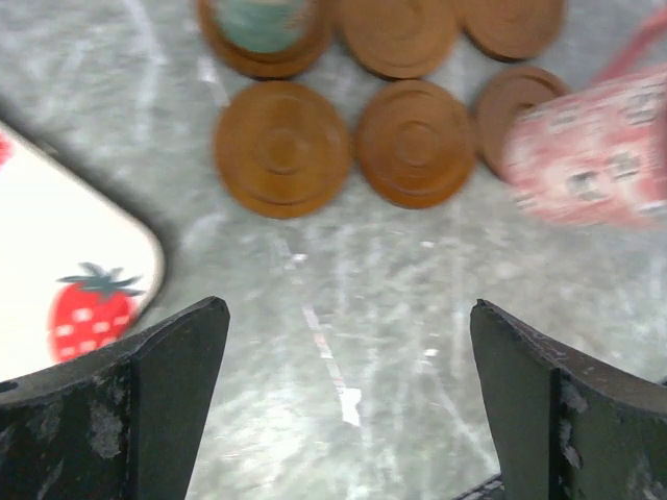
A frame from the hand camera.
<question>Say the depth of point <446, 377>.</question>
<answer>39.4 centimetres</answer>
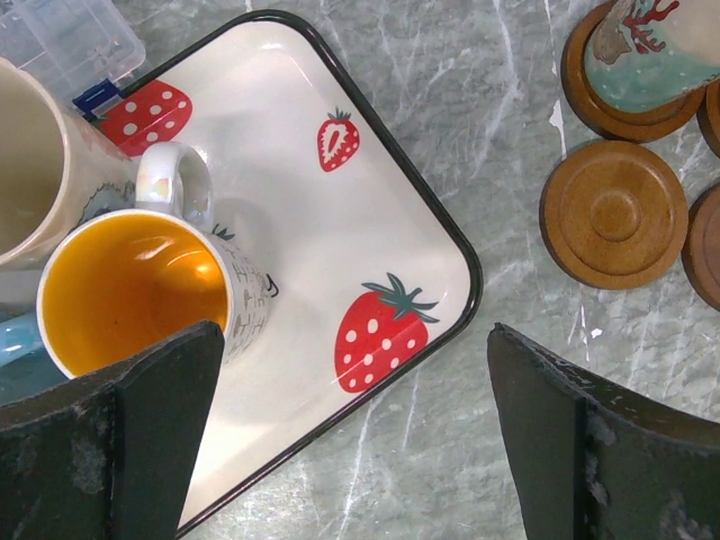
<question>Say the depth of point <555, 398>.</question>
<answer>9.3 centimetres</answer>
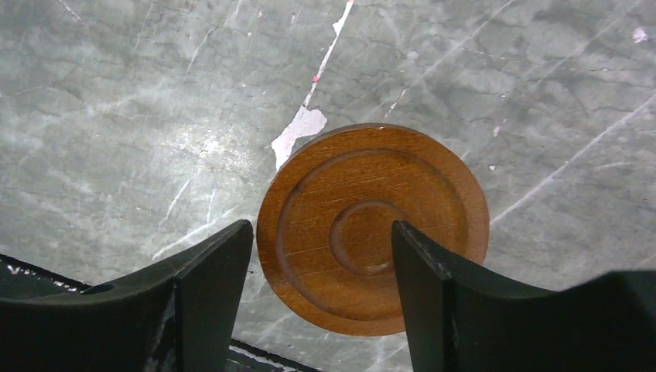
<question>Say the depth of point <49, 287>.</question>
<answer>17.5 centimetres</answer>
